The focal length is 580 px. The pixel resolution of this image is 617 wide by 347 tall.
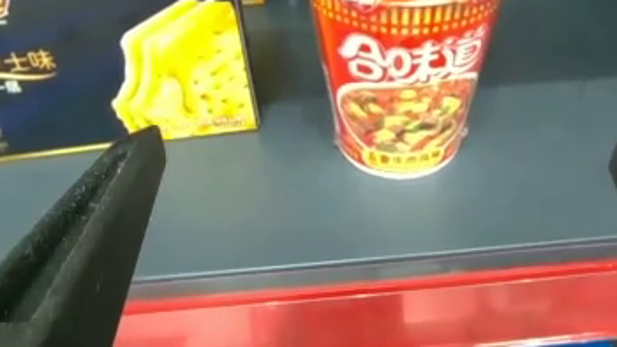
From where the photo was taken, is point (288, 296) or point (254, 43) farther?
point (254, 43)

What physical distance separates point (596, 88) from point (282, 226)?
0.697ft

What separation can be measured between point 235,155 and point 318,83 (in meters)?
0.079

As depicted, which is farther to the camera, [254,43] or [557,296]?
[254,43]

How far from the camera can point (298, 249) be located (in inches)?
10.60

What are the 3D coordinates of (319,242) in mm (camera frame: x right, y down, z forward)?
(6, 33, 271)

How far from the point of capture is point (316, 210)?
11.30 inches

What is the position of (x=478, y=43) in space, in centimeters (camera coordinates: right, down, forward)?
(7.4, -5.6, 24.5)

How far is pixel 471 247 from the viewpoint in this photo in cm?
26.2

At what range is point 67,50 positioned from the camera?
0.287 metres

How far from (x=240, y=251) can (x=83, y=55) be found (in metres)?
0.124

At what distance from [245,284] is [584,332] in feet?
0.535

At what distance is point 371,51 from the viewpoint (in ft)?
0.786

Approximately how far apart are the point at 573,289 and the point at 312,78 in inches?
7.77

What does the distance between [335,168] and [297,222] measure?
0.138 ft

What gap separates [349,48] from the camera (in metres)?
0.243

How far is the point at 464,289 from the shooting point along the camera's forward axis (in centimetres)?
25.5

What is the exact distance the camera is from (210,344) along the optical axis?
0.853 ft

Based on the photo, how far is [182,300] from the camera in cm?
25.8

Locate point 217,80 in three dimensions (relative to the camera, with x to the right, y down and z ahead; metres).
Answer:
(-0.047, -0.048, 0.306)
